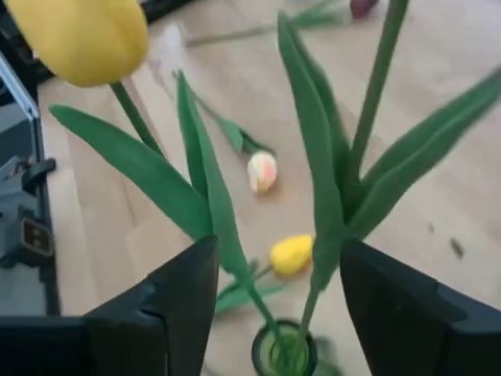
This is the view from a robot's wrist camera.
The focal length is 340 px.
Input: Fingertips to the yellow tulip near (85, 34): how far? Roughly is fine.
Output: 9 cm
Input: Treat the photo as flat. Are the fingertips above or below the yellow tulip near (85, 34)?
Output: below
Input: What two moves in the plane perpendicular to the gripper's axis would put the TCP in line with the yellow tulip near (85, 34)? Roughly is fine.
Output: left: 6 cm / up: 6 cm
